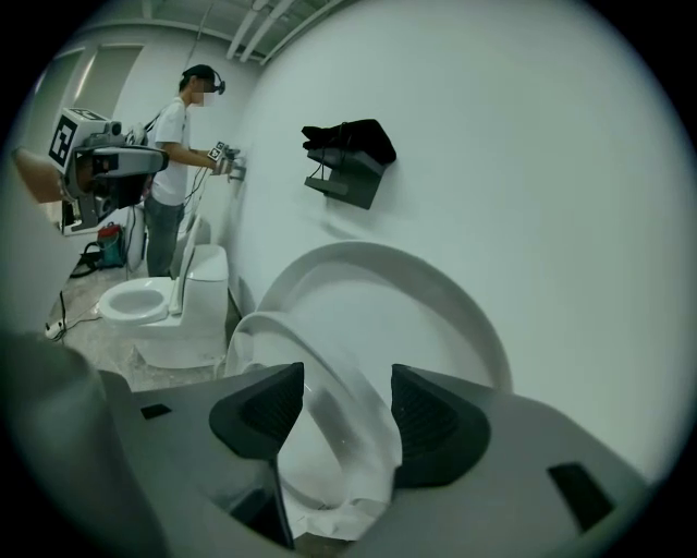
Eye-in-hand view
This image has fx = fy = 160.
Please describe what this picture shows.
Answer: The picture shows a wide-angle view past two dark gripper jaws toward a white toilet with its lid raised, with a second toilet and a person wearing a headset and a cap in the background.
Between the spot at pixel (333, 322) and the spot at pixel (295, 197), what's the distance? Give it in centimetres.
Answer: Somewhere around 50.1 cm.
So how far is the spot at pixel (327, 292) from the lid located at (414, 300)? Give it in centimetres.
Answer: Roughly 11.2 cm in a straight line.
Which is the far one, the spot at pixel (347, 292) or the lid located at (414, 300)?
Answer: It's the spot at pixel (347, 292).
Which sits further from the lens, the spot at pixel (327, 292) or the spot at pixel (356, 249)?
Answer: Looks like the spot at pixel (327, 292).
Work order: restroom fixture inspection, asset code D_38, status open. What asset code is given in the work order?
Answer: D_38
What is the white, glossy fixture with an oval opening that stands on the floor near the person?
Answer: It is a toilet.
